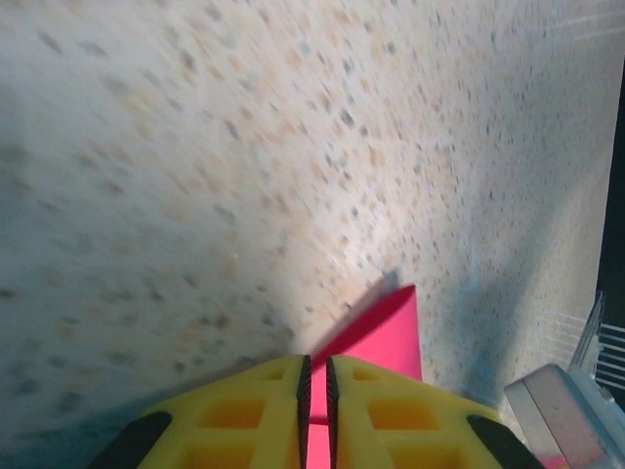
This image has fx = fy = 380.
Query: nearer the camera? the counter at [195, 175] or the paper at [386, 331]
Result: The nearer to the camera, of the counter at [195, 175] and the paper at [386, 331], is the counter.
Query: depth of the point at [568, 136] relative to the point at [383, 316], how much more
[m]
Result: Taking the point at [383, 316] as the reference, the point at [568, 136] is farther away by 0.161 m.
Query: Which is further into the scene, the point at [268, 125] or the point at [66, 237]?
Result: As for the point at [268, 125] and the point at [66, 237], the farther away is the point at [268, 125].
Query: How far from the camera would you say the point at [320, 142] is (m)?
Result: Along the camera's viewing axis, the point at [320, 142] is 0.093 m out.
Query: Depth of the point at [208, 288] from the viewer (m)?
Result: The point at [208, 288] appears at a camera distance of 0.076 m.
Query: From the camera, how far is the point at [566, 204] (m)?
Result: The point at [566, 204] is at a depth of 0.306 m.
Query: Give the 3D distance separating the counter at [195, 175] and the point at [208, 288]. [m]
Result: Taking depth into account, the counter at [195, 175] and the point at [208, 288] are 0.023 m apart.
